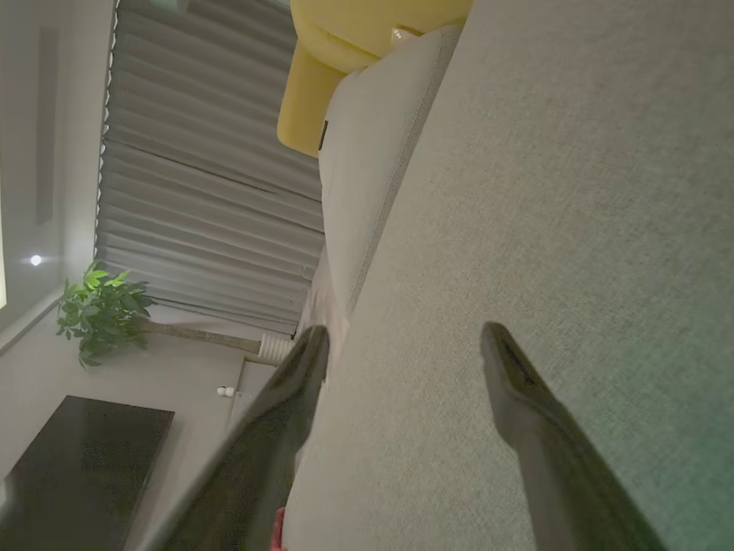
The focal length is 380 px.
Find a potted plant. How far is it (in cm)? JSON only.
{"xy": [102, 309], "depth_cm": 303.0}
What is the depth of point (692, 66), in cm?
12.2
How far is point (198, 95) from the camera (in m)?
3.249
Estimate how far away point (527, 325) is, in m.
0.166
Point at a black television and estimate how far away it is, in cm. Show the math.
Position in the image: (79, 467)
Opposite edges: (18, 460), (137, 506)
Size in the image = √((137 - 18)² + (506 - 460)²) = 128 px
Physical size ≈ 76.3 cm
Distance = focal length × physical size / size in the image = 380 × 76.3 / 128 = 226.5 cm
